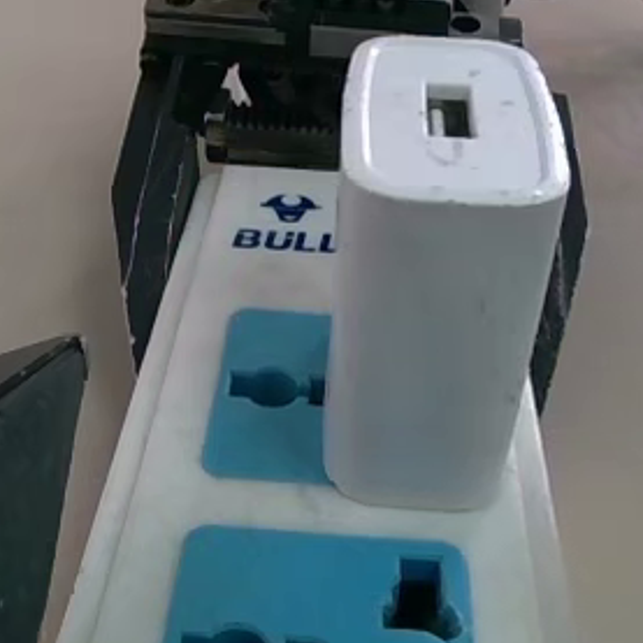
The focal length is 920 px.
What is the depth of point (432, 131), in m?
0.103
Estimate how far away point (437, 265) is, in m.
0.093
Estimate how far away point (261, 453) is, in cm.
11.6
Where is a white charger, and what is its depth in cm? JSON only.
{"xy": [453, 182], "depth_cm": 9.1}
